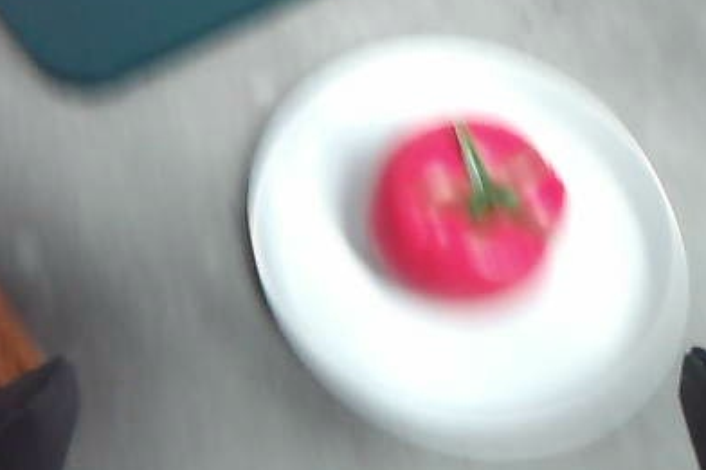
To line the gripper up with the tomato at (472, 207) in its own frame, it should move 33 mm right and 46 mm down.
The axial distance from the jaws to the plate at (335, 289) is 194 mm.
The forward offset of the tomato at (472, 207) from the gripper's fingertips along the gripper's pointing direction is 178 mm.
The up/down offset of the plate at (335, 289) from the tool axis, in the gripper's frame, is 89 mm down.
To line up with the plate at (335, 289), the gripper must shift left.
